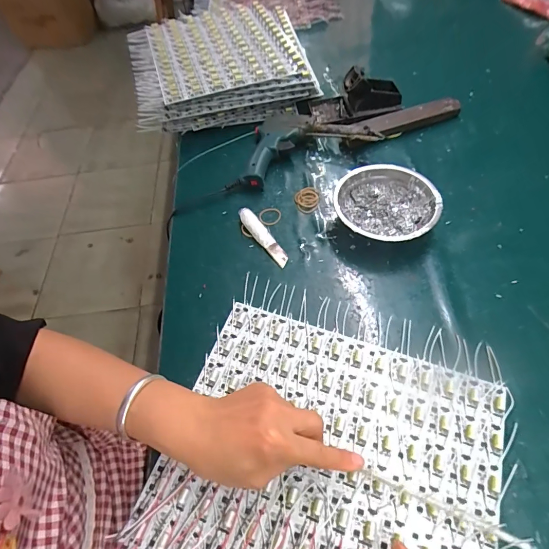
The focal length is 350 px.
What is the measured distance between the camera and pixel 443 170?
1.686ft

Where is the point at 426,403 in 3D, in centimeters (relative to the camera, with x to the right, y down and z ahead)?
(14.6, 12.5, 33.8)

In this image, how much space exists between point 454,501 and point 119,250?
1414mm

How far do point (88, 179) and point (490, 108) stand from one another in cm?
180.5

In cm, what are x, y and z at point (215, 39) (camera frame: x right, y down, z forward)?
(-10.7, -42.7, 63.9)

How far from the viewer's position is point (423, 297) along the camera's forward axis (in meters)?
0.399

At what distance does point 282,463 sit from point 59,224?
1.621 meters

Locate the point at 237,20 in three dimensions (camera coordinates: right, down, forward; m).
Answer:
(-0.070, -0.478, 0.660)

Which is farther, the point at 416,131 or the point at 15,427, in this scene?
the point at 416,131

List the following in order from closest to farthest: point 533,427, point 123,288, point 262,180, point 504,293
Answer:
point 533,427
point 504,293
point 262,180
point 123,288

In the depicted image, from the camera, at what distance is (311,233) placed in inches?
18.45

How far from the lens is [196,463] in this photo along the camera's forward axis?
280mm

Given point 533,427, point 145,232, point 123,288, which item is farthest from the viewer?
point 145,232

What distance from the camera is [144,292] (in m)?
1.329

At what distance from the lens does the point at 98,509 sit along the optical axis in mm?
364

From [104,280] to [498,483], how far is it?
136.5cm

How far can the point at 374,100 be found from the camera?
0.566 meters

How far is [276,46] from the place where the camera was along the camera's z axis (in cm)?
61.1

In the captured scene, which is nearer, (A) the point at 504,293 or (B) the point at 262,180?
(A) the point at 504,293

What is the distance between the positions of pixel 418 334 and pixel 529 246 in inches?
7.56

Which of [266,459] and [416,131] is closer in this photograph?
[266,459]

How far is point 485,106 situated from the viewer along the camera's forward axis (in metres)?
0.567

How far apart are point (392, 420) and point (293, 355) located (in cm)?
11.4
